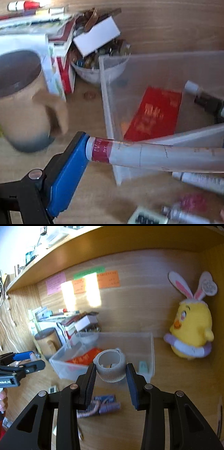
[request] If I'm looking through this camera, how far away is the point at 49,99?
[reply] 20.4 cm.
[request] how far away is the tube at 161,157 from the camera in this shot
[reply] 9.8 cm.
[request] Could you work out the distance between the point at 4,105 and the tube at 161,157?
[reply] 17.2 cm.
